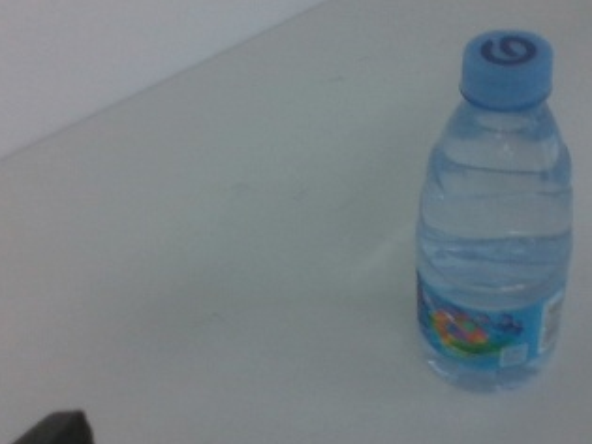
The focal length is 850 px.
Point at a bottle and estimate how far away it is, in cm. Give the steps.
Location: (474, 339)
Edge pixels: (420, 210), (570, 210)
Span in pixels = 570 - 420 = 150 px
Physical span ≈ 6.1 cm
Distance = focal length · physical span / span in pixels = 850 · 6.1 / 150 = 34.6 cm
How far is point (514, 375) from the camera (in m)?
0.393
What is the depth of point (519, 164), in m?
0.318
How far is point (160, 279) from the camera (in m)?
0.485
